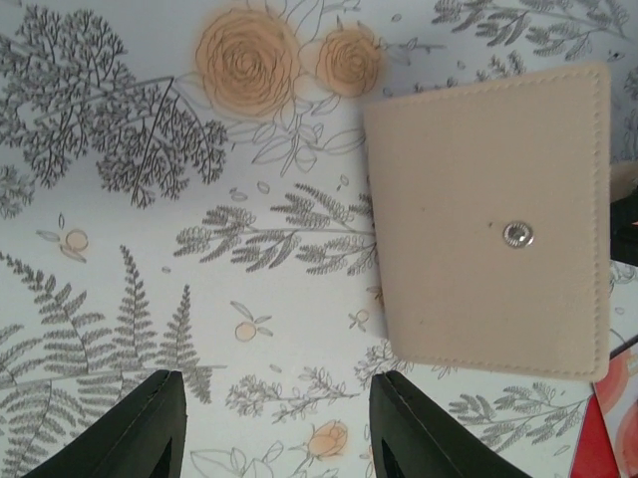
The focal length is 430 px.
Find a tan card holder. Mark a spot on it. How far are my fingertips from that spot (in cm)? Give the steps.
Where the fingertips would meet: pixel (280, 393), depth ~ 9.5 cm
Tan card holder: pixel (488, 154), depth ~ 14.0 cm
Ahead = object depth - fingertip depth = 14.0 - 9.5 = 4.5 cm
Right of the fingertips ~ 6.9 cm
Down from the fingertips ~ -6.2 cm
Total distance = sqrt(ahead**2 + right**2 + down**2) = sqrt(4.5**2 + 6.9**2 + (-6.2)**2) = 10.3 cm
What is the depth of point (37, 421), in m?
0.159
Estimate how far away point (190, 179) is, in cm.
16.2
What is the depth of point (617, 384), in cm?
23.0
